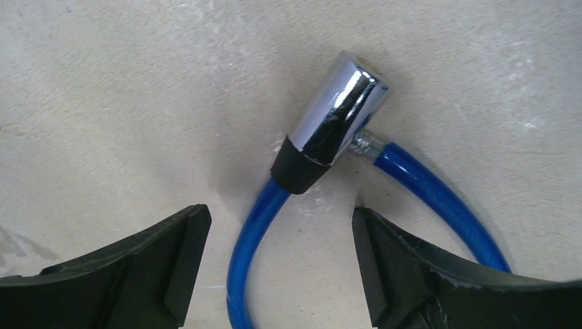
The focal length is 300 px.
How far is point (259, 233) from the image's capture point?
0.512ft

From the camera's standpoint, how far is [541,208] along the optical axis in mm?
137

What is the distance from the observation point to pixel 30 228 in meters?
0.20

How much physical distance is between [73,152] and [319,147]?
0.15 m

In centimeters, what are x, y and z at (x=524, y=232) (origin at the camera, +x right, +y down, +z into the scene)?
(11.3, 3.2, 14.4)

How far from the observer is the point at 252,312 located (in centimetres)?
20.4

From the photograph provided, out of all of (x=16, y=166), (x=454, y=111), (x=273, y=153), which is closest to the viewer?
(x=454, y=111)

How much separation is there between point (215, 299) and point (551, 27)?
0.23 m

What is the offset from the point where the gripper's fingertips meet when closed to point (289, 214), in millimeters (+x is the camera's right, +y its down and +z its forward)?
(5, 2, 13)

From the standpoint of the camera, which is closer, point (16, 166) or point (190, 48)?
point (190, 48)

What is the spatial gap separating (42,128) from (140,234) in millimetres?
115

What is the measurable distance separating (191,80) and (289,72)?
0.152 ft

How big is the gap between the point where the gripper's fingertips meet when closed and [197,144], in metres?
0.06

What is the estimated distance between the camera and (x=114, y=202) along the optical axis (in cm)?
17.8

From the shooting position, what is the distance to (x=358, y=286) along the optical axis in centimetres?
17.7

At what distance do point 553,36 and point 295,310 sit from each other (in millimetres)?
194

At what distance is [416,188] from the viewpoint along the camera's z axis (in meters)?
0.13

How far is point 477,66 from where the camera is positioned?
11.5cm

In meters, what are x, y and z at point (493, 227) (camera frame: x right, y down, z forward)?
(0.098, 0.030, 0.145)

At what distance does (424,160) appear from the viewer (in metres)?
0.14

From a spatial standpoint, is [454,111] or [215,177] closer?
[454,111]

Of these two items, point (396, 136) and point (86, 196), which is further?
point (86, 196)

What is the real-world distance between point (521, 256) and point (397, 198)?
72 millimetres

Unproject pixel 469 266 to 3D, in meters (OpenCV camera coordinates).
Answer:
(0.046, 0.026, 0.078)

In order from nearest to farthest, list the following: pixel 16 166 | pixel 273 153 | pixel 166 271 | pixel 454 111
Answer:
pixel 166 271, pixel 454 111, pixel 273 153, pixel 16 166

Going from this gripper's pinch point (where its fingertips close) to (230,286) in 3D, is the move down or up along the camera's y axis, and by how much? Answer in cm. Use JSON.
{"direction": "down", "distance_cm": 4.9}

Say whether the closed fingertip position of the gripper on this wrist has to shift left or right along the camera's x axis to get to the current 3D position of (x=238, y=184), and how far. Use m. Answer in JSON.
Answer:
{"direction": "left", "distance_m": 0.023}
